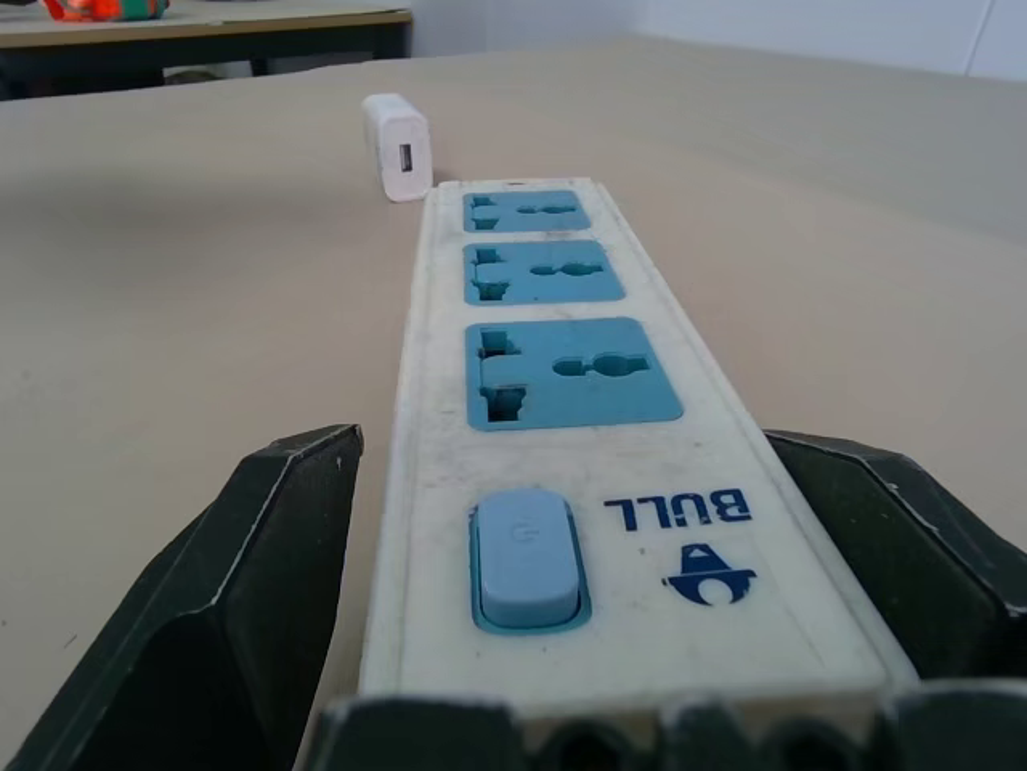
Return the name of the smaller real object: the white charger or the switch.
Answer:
The switch
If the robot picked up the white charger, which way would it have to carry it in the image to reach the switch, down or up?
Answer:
Down
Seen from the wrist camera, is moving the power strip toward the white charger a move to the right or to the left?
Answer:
Left
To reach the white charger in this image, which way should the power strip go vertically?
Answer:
Up
